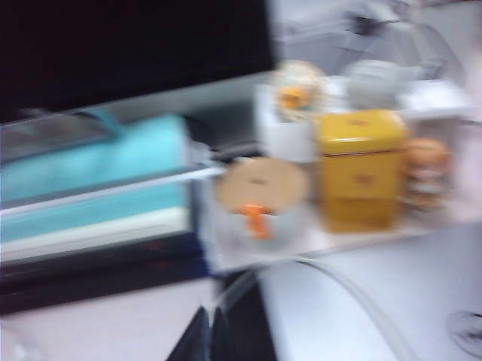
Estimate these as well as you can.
> How broad is the yellow tin at (x=360, y=177)?
7.9 centimeters
> The yellow tin at (x=360, y=177): how long?
14.1 centimeters
